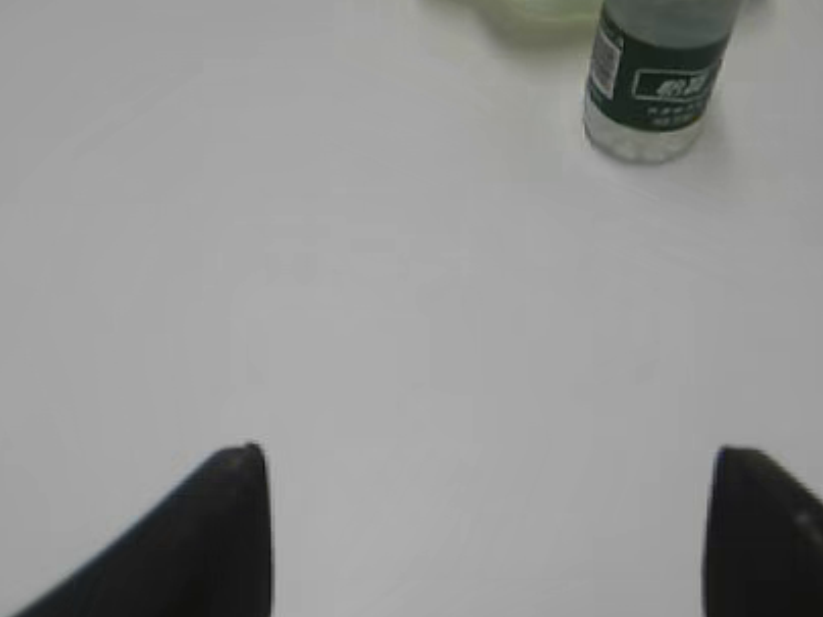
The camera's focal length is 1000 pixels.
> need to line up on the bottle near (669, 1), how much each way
right by 7.7 cm / up by 2.6 cm
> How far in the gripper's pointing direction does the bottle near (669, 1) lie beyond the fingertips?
around 31.3 cm
